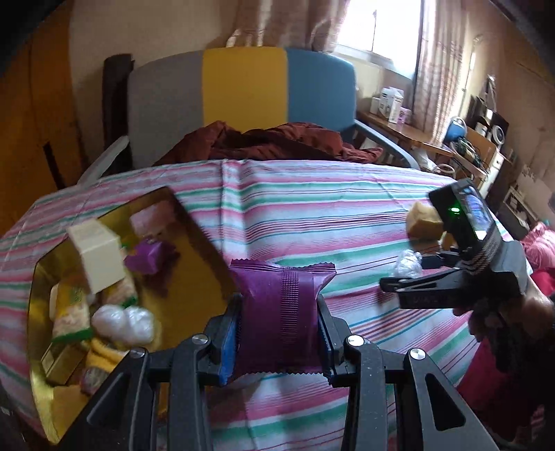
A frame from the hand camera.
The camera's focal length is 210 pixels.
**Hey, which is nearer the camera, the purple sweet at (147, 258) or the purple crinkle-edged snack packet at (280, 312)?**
The purple crinkle-edged snack packet.

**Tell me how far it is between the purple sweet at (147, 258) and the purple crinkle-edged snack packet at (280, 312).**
196 millimeters.

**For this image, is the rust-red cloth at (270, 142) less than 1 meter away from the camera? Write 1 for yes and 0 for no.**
1

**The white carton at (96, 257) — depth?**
163 millimeters.

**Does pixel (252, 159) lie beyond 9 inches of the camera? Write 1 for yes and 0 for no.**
1

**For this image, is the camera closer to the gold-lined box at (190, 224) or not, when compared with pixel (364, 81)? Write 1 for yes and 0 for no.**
1

